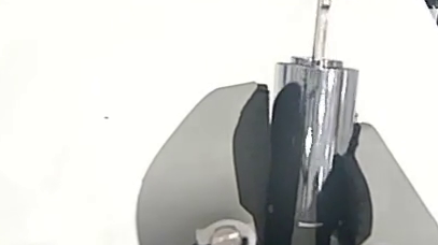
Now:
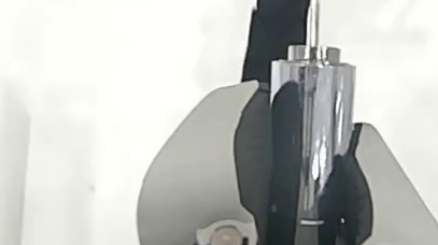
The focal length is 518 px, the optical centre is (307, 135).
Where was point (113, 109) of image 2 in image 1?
out of view
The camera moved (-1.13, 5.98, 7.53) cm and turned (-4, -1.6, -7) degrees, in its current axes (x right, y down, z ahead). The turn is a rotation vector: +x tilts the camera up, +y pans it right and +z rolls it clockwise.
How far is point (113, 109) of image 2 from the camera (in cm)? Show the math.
In image 1: out of view, so can't triangulate
Estimated depth ≈ 29.8 cm
